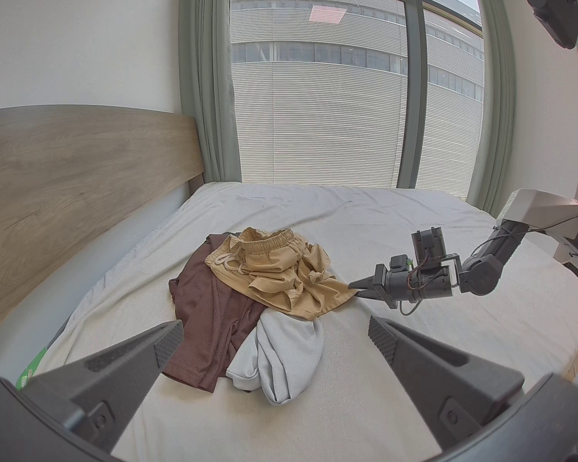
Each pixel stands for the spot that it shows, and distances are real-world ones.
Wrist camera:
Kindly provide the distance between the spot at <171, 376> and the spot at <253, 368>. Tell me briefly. Roughly 0.132 m in a straight line.
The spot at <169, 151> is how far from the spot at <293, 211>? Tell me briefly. 0.684 m
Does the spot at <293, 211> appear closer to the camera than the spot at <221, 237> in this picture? no
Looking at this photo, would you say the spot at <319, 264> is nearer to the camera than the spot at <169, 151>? yes
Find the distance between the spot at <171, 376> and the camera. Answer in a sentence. It's 0.238 m away.
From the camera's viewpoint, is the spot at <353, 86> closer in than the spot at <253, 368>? no
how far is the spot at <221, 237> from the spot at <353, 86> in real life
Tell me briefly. Estimated: 1.452 m.
